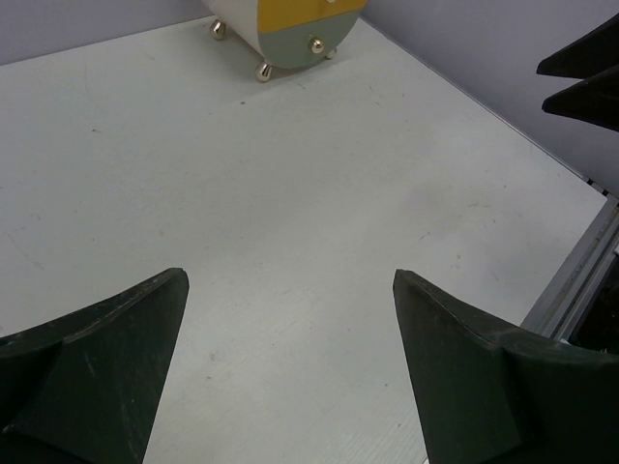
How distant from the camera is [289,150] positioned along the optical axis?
53.5 centimetres

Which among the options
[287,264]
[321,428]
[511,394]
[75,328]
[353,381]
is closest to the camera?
[511,394]

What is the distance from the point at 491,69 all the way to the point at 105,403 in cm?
83.0

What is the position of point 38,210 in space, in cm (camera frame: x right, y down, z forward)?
(-28.6, -2.8, 40.7)

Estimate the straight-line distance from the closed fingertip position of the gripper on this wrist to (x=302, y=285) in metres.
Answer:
0.278

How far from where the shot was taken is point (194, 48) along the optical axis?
0.615 meters

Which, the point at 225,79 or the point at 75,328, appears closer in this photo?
the point at 75,328

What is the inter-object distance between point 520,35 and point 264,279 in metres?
0.631

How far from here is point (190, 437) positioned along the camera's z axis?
324 millimetres

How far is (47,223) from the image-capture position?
40.1 centimetres

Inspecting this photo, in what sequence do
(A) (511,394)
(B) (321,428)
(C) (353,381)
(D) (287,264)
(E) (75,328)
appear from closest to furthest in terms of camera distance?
(A) (511,394), (E) (75,328), (B) (321,428), (C) (353,381), (D) (287,264)

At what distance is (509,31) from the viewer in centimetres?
66.8

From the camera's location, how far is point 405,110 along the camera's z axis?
64.2 cm

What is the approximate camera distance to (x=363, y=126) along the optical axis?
0.596m

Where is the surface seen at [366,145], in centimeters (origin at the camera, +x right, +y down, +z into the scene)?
(9.6, -13.6, 57.3)

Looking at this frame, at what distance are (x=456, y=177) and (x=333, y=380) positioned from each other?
37.0 centimetres

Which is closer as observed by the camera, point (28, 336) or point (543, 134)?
point (28, 336)

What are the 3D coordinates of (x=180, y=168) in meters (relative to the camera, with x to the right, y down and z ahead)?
(-0.153, -0.084, 0.478)

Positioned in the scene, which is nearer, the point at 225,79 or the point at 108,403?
the point at 108,403

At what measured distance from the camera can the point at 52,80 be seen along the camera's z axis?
1.687 feet

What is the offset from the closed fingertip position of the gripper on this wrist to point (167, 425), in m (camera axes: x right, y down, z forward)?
(-0.111, 0.148, 0.176)

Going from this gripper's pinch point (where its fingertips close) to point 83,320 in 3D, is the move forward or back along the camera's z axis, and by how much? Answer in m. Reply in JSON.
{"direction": "back", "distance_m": 0.057}

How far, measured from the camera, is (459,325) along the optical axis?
0.293 feet

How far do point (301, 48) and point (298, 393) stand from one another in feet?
1.615

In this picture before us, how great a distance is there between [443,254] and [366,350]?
6.92 inches

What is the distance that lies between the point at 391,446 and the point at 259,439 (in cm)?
12.4

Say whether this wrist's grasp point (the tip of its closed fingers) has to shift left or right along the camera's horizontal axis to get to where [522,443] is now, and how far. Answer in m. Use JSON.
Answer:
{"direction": "right", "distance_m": 0.044}
